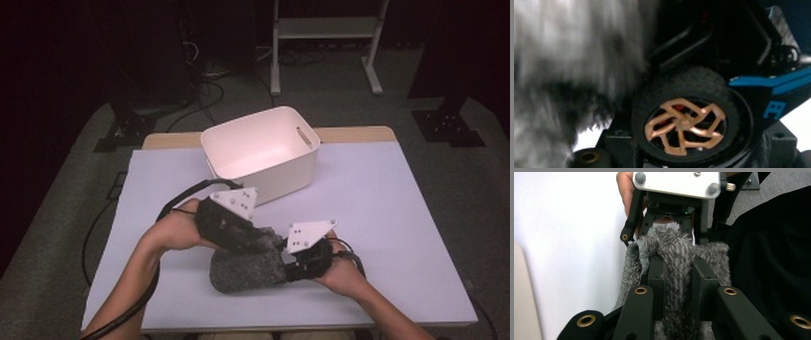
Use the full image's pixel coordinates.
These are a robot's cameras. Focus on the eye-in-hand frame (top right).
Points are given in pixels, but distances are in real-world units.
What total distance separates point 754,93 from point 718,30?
1.8 cm

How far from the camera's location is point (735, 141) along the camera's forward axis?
0.07m

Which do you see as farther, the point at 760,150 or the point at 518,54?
the point at 760,150

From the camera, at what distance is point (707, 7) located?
0.211 ft

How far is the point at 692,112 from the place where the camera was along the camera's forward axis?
6.9 cm

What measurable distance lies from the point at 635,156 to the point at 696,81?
28 millimetres

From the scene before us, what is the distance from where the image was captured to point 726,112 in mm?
67

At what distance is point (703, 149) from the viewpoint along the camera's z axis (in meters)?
0.07

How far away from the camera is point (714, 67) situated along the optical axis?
6.8 centimetres

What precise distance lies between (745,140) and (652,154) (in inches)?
1.03

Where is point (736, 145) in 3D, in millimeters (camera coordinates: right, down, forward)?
(21, 17, 72)

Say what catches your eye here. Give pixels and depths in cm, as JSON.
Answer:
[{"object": "black toy car", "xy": [721, 108], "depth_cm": 6.7}]

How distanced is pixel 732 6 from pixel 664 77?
0.079 ft

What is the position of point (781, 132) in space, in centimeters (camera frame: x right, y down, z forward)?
(3.3, 1.4, 7.2)

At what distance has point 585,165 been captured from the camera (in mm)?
64

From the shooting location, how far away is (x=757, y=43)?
0.06 meters
